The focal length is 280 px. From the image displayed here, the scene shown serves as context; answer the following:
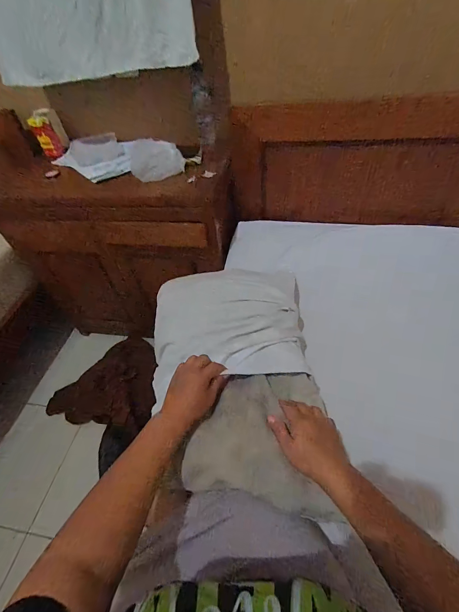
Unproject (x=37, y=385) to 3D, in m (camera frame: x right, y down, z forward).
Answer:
(-0.853, 0.351, 1.263)

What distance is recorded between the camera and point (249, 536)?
0.383 meters

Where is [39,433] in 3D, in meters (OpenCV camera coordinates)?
(-0.712, 0.479, 1.067)

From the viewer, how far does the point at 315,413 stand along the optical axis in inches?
17.29

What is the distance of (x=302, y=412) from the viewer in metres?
0.434

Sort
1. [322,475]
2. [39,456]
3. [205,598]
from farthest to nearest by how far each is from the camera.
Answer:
1. [39,456]
2. [322,475]
3. [205,598]

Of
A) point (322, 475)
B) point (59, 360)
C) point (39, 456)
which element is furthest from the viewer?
point (59, 360)

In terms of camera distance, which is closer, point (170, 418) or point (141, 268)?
point (170, 418)

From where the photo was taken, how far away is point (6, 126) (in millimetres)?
1100

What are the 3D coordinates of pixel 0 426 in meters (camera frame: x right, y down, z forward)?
(-0.881, 0.464, 1.094)

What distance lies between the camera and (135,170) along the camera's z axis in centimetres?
86.5

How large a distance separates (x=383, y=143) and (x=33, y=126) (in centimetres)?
117.5

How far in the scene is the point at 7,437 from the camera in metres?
1.056

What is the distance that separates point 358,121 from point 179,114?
23.35 inches

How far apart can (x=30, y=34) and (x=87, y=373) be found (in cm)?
112.7

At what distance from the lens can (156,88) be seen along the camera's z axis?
93.9cm

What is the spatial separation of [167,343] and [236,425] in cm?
25.3

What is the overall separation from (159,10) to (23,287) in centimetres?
102.5

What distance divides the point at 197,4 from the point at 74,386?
135.2cm

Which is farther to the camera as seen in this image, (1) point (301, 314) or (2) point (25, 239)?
(2) point (25, 239)

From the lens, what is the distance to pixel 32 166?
1270mm

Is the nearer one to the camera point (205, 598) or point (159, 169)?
point (205, 598)

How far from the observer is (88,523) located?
312 mm
